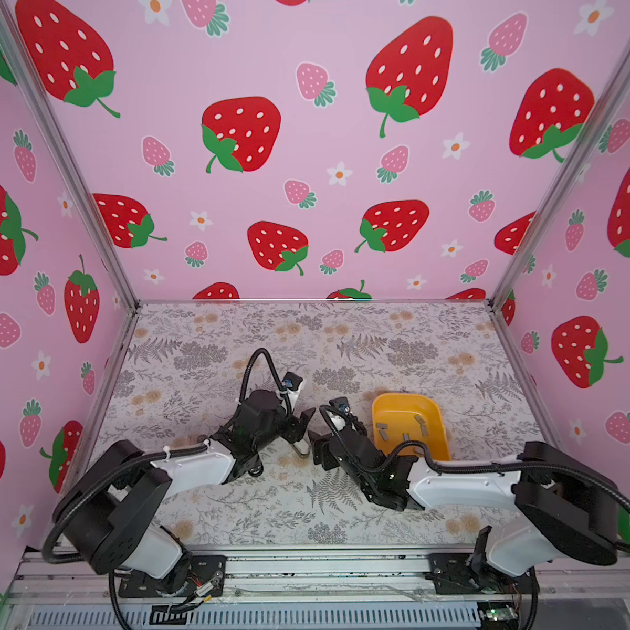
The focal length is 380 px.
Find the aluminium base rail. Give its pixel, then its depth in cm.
(381, 589), 74.3 cm
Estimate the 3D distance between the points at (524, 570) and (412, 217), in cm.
82.8
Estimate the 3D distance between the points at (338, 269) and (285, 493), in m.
0.669
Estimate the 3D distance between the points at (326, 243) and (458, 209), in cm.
36.6
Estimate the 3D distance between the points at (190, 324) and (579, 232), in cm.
105.7
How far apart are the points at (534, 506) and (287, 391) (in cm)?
43.8
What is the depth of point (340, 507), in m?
0.844
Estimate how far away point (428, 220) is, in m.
1.056
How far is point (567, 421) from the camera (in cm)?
95.1
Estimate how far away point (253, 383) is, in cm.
104.7
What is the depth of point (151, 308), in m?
1.222
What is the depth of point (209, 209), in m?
1.030
